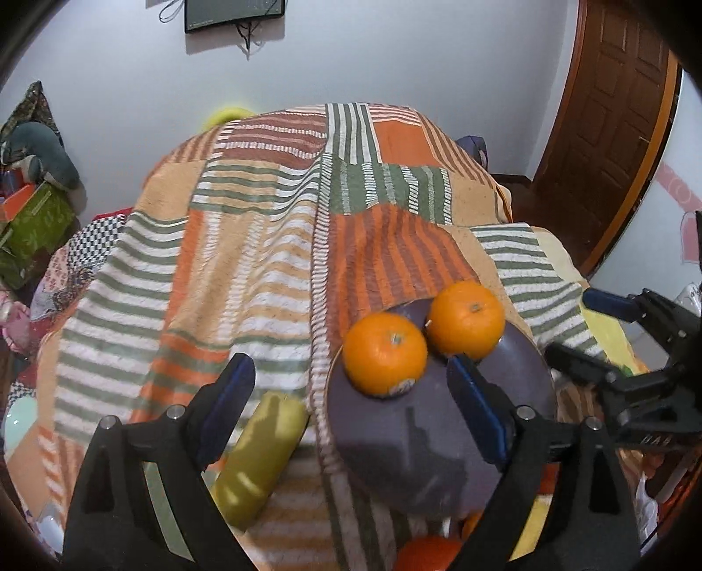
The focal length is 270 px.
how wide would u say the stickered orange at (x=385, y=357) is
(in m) Maybe 0.063 m.
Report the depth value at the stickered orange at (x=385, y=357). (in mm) That's 176 mm.
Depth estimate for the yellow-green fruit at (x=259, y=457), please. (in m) The yellow-green fruit at (x=259, y=457) sits about 0.139 m away.
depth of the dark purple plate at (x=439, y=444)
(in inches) Roughly 6.7 in.
